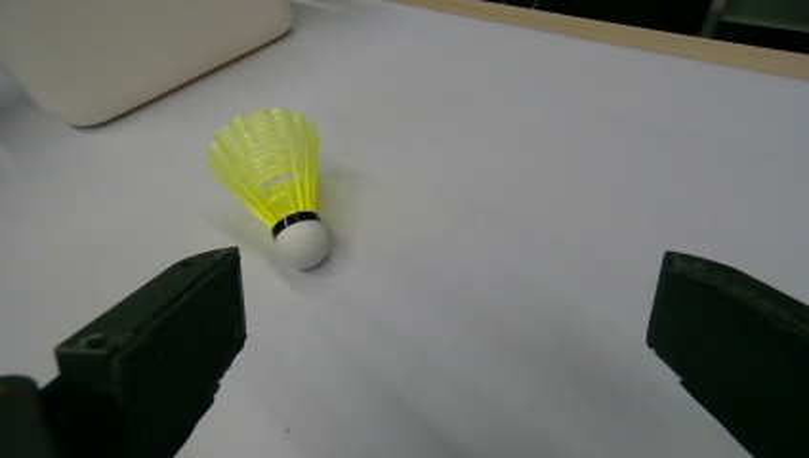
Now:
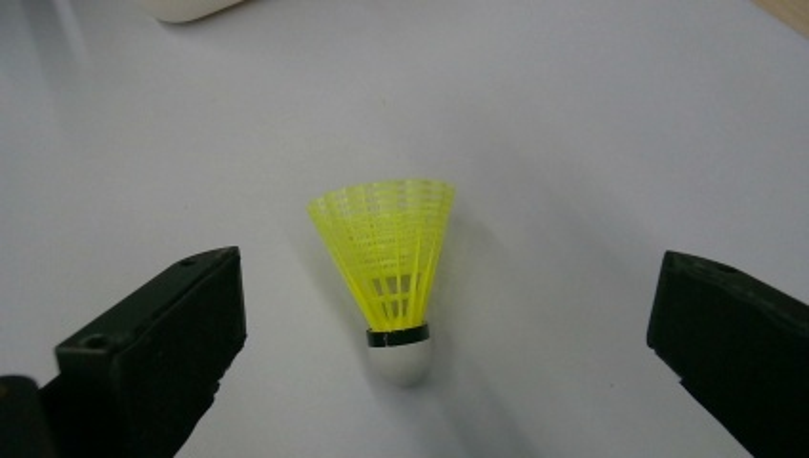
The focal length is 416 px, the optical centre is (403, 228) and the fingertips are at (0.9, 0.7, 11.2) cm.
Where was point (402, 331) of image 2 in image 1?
[295, 215]
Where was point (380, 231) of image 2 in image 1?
[260, 145]
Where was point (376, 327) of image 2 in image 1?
[275, 221]
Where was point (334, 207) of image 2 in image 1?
[223, 141]
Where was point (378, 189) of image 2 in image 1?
[252, 119]
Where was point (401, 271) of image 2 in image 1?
[283, 172]
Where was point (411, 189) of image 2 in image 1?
[277, 116]
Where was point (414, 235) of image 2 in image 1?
[288, 147]
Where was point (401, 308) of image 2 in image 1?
[291, 199]
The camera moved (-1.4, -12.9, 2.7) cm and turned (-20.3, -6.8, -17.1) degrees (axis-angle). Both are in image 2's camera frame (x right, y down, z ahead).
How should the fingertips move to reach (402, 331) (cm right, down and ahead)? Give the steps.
In image 1: (295, 215)
Lens distortion: small
With the camera's turn undone = (295, 215) rotated by (20.3, 6.8, 17.1) degrees = (371, 36)
Parallax in y = 36 − 331 = -295 px
Pixels from centre = 36 − 228 = -192 px
Depth = (focal length × move down − pixels from centre × move ahead) ÷ parallax = (416 × (-12.9) − (-192) × 2.7) ÷ (-295) = (-5366.4 − (-518.4)) ÷ (-295) = -4848 ÷ (-295) = 16.4 cm
Right of the camera = (x − centre x) × depth ÷ focal length = (402 − 403) × 16.4 ÷ 416 = 0.0 cm
Down from the camera = (y − centre y) × depth ÷ focal length = (331 − 228) × 16.4 ÷ 416 = 4.1 cm
From the fingertips = (right, down, depth) − fingertips = (0.0, 4.1, 16.4) − (0.9, 0.7, 11.2) = (-0.9, 3.4, 5.2) cm
Between the fingers? no
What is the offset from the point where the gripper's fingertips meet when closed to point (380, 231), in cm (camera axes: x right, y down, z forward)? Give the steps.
In image 1: (260, 145)
Lens distortion: small
With the camera's turn undone = (260, 145) rotated by (20.3, 6.8, 17.1) degrees = (352, -59)
Parallax in y = -59 − 231 = -290 px
Pixels from centre = -59 − 228 = -287 px
Depth = (focal length × move down − pixels from centre × move ahead) ÷ parallax = (416 × (-12.9) − (-287) × 2.7) ÷ (-290) = (-5366.4 − (-774.9)) ÷ (-290) = -4591.5 ÷ (-290) = 15.8 cm
Right of the camera = (x − centre x) × depth ÷ focal length = (380 − 403) × 15.8 ÷ 416 = -0.9 cm
Down from the camera = (y − centre y) × depth ÷ focal length = (231 − 228) × 15.8 ÷ 416 = 0.1 cm
From the fingertips = (right, down, depth) − fingertips = (-0.9, 0.1, 15.8) − (0.9, 0.7, 11.2) = (-1.8, -0.6, 4.6) cm
Between the fingers? no
